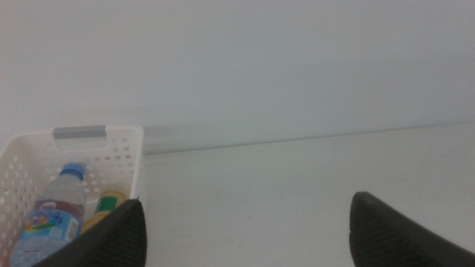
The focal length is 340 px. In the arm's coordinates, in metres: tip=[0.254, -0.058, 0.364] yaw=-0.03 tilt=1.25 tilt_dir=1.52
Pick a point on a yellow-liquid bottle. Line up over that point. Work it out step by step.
Yellow-liquid bottle: pixel (107, 204)
Spot straight below the gripper: below the image
Error right in the image ≈ -0.184 m
Error up in the image ≈ 0.252 m
Image right, in the arm's axes = (cos(yaw), sin(yaw)) = (cos(-0.03), sin(-0.03)) = (1.000, -0.030)
Image up, in the arm's axes = (-sin(yaw), cos(yaw)) = (0.030, 1.000)
Move = error right × image right + error up × image up = -0.184 × (1.000, -0.030) + 0.252 × (0.030, 1.000) = (-0.176, 0.258) m
Target = tip + move = (0.254, -0.058) + (-0.176, 0.258) = (0.078, 0.200) m
Distance to move = √((-0.176)² + 0.258²) = 0.312 m
Lined up before the move (within 0.02 m)? 0.312 ≥ 0.02, so no
